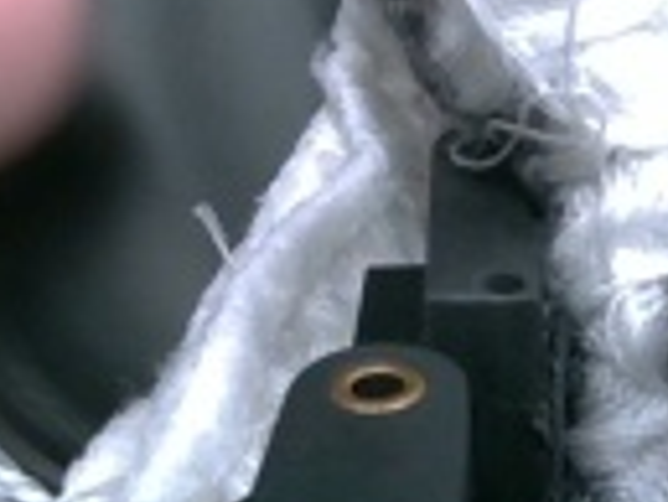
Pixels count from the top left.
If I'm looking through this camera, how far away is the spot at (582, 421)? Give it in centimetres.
8.2 centimetres
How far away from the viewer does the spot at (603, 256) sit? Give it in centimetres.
8.2 centimetres
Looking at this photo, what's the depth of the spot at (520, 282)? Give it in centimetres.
7.6 centimetres
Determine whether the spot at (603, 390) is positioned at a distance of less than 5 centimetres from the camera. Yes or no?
No
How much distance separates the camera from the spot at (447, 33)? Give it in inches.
3.4 inches
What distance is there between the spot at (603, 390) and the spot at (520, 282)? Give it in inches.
0.5 inches
